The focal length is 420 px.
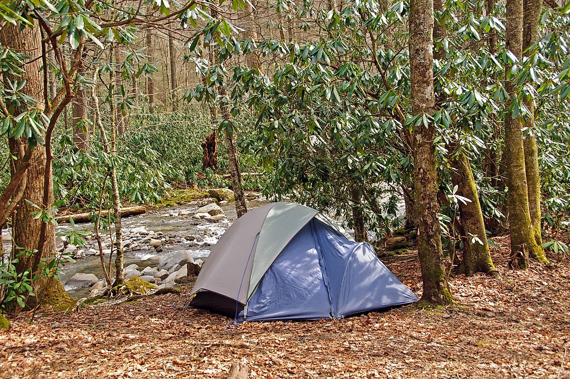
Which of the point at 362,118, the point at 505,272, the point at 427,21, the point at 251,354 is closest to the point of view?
the point at 251,354

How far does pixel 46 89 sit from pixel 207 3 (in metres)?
1.64

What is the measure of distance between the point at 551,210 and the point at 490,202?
92 centimetres

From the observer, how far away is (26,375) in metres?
3.08

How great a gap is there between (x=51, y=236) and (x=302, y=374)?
3.74m

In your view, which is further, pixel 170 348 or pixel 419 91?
pixel 419 91

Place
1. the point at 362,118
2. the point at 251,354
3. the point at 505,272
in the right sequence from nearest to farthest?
1. the point at 251,354
2. the point at 505,272
3. the point at 362,118

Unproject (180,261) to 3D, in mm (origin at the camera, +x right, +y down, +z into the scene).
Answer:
(-2463, 1686, 9914)

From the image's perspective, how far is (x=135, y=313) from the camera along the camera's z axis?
5.69 metres

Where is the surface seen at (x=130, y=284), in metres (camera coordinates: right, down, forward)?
(-2.75, 1.69, 7.49)

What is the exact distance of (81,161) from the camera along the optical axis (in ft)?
17.7

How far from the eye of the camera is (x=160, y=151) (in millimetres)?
18203

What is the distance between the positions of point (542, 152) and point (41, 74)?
7254 mm

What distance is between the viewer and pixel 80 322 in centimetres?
487

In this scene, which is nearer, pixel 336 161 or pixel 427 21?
pixel 427 21

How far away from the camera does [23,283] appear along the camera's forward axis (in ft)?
13.2

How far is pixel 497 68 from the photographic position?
5.26 meters

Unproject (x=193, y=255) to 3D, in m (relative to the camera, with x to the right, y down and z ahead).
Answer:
(-2.38, 1.72, 10.98)

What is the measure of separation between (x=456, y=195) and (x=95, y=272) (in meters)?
8.20

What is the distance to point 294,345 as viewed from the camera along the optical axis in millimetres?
4047

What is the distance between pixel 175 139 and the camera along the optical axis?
18.5 metres

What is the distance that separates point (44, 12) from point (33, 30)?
3.34 feet

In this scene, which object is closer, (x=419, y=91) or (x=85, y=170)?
(x=419, y=91)
